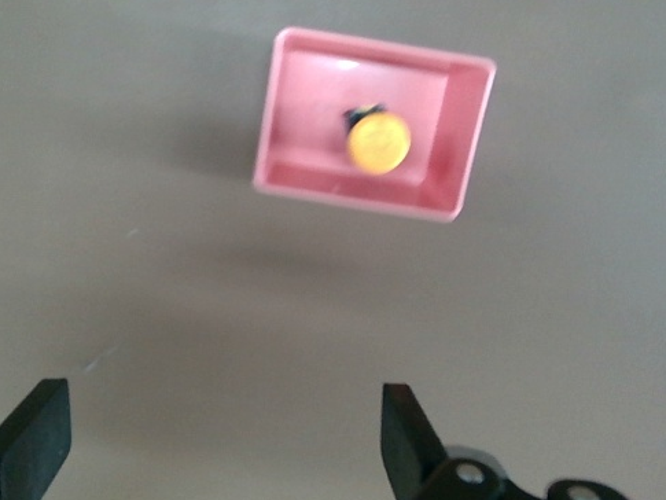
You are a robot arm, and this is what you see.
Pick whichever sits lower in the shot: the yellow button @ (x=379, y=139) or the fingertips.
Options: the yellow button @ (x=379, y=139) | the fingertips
the fingertips
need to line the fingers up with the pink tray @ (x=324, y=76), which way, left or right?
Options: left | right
right
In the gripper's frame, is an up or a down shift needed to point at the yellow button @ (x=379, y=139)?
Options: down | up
up
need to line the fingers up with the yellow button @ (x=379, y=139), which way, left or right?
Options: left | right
right
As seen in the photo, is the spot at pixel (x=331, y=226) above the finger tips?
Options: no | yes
yes
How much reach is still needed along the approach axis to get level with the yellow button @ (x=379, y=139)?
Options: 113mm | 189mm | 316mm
189mm
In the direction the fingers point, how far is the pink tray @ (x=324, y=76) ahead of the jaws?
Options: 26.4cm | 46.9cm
26.4cm
